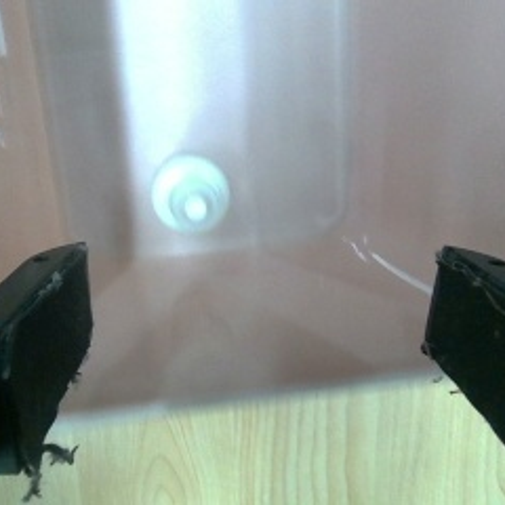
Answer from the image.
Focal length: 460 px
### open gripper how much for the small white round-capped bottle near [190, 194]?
About 3.7cm, judging by the image.

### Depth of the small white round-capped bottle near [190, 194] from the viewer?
22.5cm.

